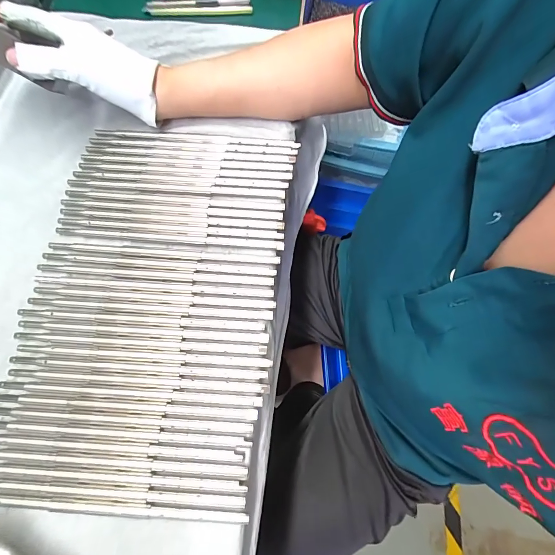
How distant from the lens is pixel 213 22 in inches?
15.08

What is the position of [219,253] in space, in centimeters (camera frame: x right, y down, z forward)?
(-5.4, -2.2, 30.7)

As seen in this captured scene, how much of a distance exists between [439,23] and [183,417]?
339mm

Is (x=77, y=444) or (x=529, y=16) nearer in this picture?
(x=529, y=16)

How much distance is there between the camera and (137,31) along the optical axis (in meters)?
0.373

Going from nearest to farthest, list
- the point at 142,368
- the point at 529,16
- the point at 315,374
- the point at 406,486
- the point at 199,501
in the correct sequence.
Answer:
the point at 529,16, the point at 199,501, the point at 142,368, the point at 406,486, the point at 315,374

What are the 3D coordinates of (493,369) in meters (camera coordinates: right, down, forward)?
(0.121, 0.051, 0.186)

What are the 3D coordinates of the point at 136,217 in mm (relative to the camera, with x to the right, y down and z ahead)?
(-133, -57, 314)

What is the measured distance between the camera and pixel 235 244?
0.309 meters

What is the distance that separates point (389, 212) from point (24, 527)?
13.74 inches

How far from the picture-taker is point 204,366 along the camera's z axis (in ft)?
0.902

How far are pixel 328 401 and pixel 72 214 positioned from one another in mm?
420

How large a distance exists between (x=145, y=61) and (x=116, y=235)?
0.162 m

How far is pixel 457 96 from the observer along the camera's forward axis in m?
0.206

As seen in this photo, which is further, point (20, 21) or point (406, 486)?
point (406, 486)

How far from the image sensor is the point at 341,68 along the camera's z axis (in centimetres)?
30.5

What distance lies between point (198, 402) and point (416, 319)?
7.01 inches

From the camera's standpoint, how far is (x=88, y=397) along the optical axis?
10.43 inches

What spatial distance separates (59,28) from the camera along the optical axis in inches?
10.86

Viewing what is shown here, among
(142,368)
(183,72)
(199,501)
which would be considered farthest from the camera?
(183,72)

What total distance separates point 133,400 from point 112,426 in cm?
2.4

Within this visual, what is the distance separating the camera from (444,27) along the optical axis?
0.717 ft

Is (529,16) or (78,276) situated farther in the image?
(78,276)
